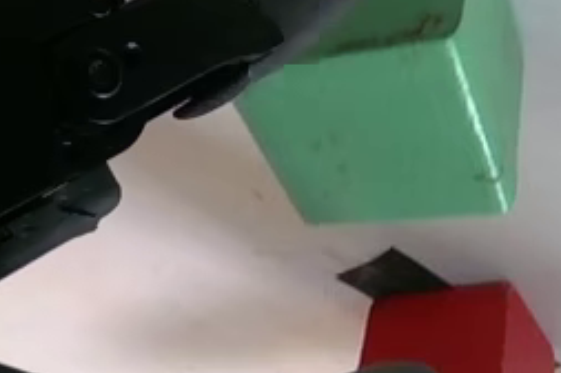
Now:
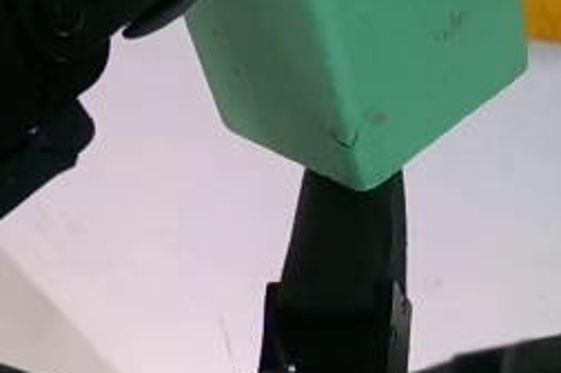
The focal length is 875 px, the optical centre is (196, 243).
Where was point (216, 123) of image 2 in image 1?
out of view
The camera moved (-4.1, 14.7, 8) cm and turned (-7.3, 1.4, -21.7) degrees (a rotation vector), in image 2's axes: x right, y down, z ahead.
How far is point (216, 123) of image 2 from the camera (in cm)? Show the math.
Same point in image 1: out of view, so can't triangulate
Estimated depth: about 44.2 cm
